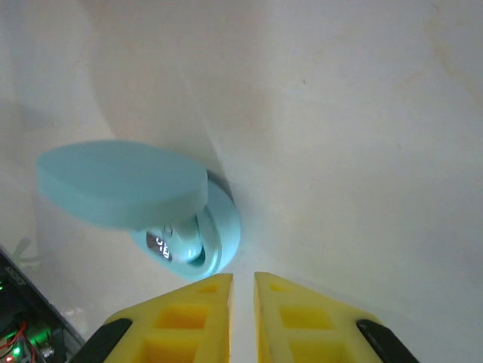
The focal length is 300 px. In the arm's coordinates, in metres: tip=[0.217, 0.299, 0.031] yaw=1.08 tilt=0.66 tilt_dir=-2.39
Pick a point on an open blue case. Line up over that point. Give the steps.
Open blue case: pixel (227, 228)
Spot straight below the gripper: (274, 263)
Gap right in the image ≈ -0.013 m
Gap up in the image ≈ 0.014 m
Image right, in the arm's axes = (cos(yaw), sin(yaw)) = (cos(1.08), sin(1.08)) = (0.471, 0.882)
Image up, in the arm's axes = (-sin(yaw), cos(yaw)) = (-0.882, 0.471)
Move = gap right × image right + gap up × image up = -0.013 × (0.471, 0.882) + 0.014 × (-0.882, 0.471) = (-0.018, -0.005) m
New position = tip + move = (0.217, 0.299) + (-0.018, -0.005) = (0.199, 0.294) m
Distance to move = √((-0.018)² + (-0.005)²) = 0.019 m
Lined up to begin with (within 0.02 m)? 0.019 < 0.02, so yes
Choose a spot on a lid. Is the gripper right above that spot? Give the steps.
Lid: pixel (121, 185)
Spot straight below the gripper: (274, 263)
Gap right in the image ≈ -0.022 m
Gap up in the image ≈ 0.036 m
Image right, in the arm's axes = (cos(yaw), sin(yaw)) = (cos(1.08), sin(1.08)) = (0.471, 0.882)
Image up, in the arm's axes = (-sin(yaw), cos(yaw)) = (-0.882, 0.471)
Move = gap right × image right + gap up × image up = -0.022 × (0.471, 0.882) + 0.036 × (-0.882, 0.471) = (-0.042, -0.002) m
New position = tip + move = (0.217, 0.299) + (-0.042, -0.002) = (0.175, 0.297) m
Distance to move = √((-0.042)² + (-0.002)²) = 0.042 m
Lined up (within 0.02 m)? 0.042 ≥ 0.02, so no
